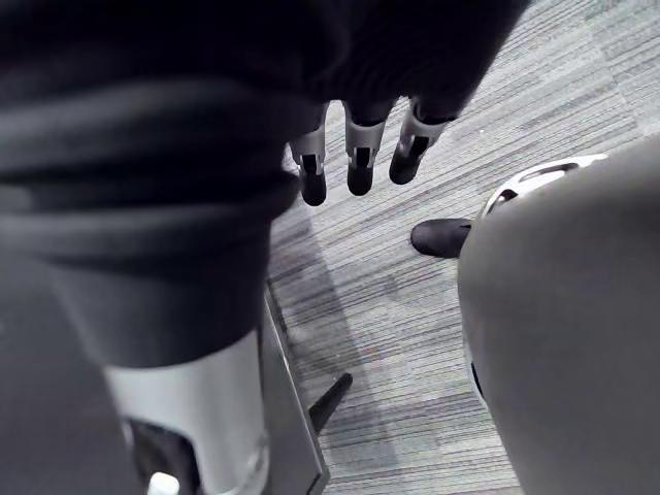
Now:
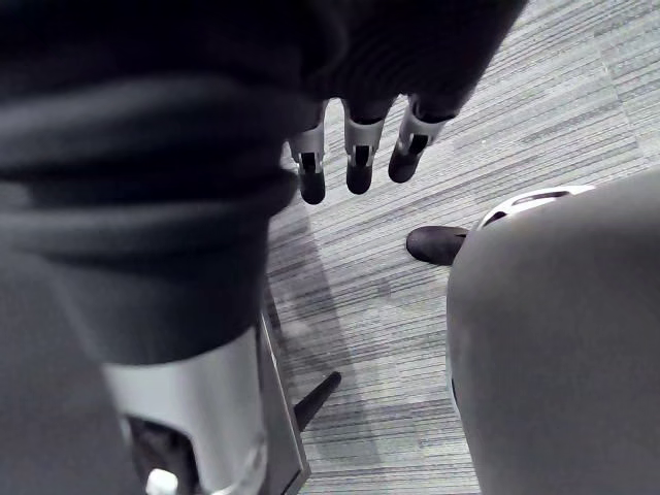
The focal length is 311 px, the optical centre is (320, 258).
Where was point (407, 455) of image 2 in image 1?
[425, 454]
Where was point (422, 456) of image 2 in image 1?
[439, 454]
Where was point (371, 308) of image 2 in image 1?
[379, 306]
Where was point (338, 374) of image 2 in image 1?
[349, 376]
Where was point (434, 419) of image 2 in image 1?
[450, 415]
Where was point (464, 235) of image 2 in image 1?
[469, 226]
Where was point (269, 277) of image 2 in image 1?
[274, 282]
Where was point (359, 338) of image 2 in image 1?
[368, 338]
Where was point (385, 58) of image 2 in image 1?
on the gripper
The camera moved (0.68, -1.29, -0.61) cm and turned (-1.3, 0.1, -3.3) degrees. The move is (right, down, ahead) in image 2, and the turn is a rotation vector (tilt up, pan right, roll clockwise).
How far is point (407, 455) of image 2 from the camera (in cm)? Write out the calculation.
Match in image 1: (425, 454)
Lens distortion: small
Without the rotation = (425, 454) rotated by (1.3, -0.1, 3.3) degrees = (412, 450)
Parallax in x = 412 - 407 = 5 px, too small to triangulate
Depth by eye ~ 59.6 cm
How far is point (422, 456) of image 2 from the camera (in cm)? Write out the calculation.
Match in image 1: (439, 454)
Lens distortion: small
Without the rotation = (439, 454) rotated by (1.3, -0.1, 3.3) degrees = (426, 451)
Parallax in y = 451 - 456 = -5 px, too small to triangulate
Depth by eye ~ 58.6 cm
